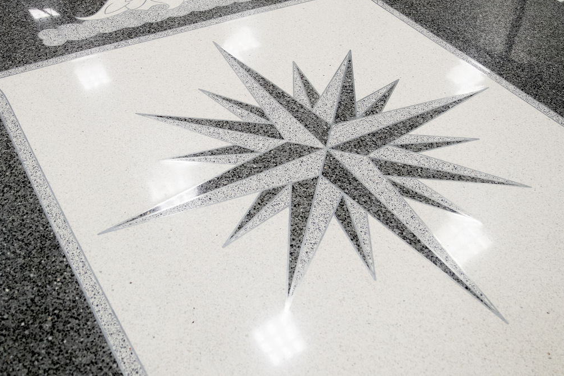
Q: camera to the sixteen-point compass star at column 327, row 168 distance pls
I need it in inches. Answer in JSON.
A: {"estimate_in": 76.2}
